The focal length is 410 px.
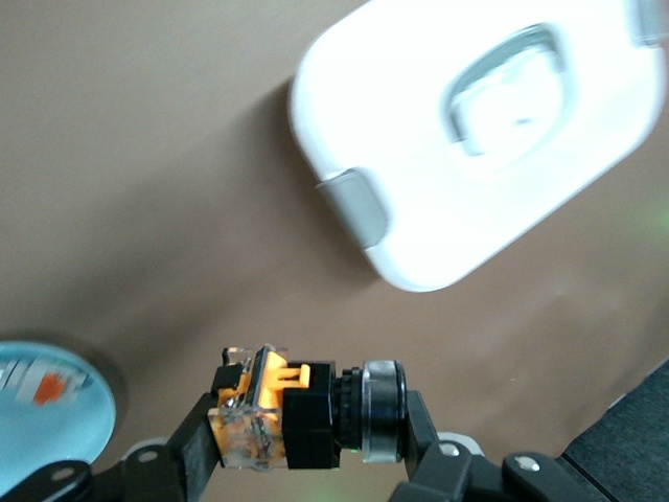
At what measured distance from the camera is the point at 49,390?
404mm

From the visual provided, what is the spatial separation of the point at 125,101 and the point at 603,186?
650mm

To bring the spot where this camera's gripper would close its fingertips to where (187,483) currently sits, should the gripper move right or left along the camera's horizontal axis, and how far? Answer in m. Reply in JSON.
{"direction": "left", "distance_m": 0.034}

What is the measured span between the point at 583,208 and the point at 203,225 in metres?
0.550

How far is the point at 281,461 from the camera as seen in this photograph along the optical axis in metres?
0.141

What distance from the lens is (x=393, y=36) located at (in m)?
0.288

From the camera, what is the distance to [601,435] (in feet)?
2.611

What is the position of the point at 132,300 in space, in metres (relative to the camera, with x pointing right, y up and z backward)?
(-0.222, -0.049, -0.434)

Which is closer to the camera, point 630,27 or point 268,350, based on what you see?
point 268,350

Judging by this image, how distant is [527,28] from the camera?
1.056 ft

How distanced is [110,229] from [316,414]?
1.191 feet

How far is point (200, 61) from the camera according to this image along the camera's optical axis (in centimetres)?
38.8

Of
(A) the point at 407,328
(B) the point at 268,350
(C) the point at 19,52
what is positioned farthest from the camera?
(A) the point at 407,328

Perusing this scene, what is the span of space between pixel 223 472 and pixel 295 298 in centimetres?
26.1

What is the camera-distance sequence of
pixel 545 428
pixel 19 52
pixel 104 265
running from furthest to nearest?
1. pixel 545 428
2. pixel 104 265
3. pixel 19 52

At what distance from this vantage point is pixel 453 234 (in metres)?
0.358

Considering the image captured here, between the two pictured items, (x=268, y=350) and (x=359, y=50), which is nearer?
(x=268, y=350)

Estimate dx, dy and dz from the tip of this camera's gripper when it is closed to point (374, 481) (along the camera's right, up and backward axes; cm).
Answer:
(6.9, -29.7, -47.6)

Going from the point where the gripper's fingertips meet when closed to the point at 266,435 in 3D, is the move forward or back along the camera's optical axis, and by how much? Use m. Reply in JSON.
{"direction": "back", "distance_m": 0.030}

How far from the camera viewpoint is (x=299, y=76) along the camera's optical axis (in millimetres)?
286

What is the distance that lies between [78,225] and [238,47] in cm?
23.5

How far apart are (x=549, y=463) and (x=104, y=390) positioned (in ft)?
1.532

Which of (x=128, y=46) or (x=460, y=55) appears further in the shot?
(x=128, y=46)

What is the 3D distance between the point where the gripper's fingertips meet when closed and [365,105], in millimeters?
220

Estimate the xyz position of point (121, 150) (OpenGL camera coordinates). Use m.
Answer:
(-0.209, 0.102, -0.389)

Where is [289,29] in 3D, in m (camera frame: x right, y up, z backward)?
(-0.050, 0.228, -0.406)

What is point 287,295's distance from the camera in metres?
0.493
